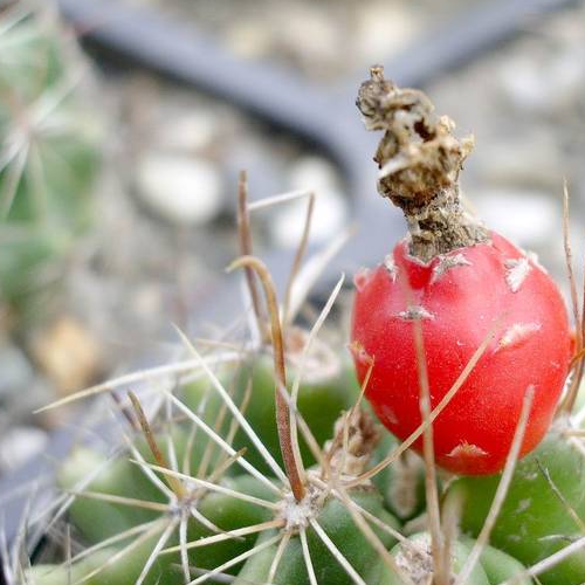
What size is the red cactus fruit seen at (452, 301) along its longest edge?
0.019 metres
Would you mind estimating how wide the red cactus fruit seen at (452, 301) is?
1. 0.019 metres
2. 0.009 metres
2
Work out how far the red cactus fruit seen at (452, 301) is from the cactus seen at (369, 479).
0.010 metres
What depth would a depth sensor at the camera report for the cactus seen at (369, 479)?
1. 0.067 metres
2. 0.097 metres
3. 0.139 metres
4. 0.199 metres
1
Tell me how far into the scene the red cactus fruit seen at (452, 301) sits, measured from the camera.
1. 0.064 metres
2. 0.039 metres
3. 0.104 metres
1
